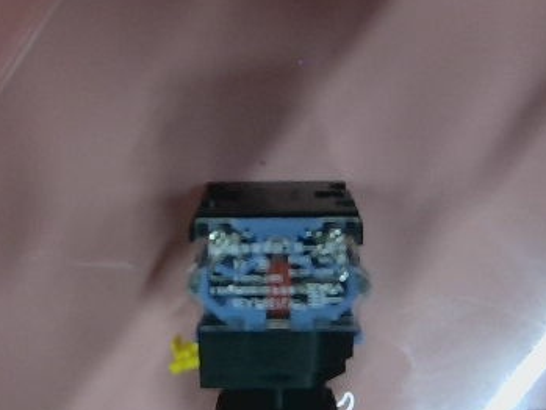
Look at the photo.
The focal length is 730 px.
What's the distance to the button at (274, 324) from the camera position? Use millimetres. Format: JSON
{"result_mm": 149}
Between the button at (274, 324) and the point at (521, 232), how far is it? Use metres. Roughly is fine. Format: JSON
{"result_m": 0.07}
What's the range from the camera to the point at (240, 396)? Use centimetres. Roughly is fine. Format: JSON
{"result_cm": 16}
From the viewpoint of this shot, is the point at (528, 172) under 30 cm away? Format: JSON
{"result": true}
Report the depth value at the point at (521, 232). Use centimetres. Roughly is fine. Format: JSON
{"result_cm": 17}
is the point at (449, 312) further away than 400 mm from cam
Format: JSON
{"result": false}
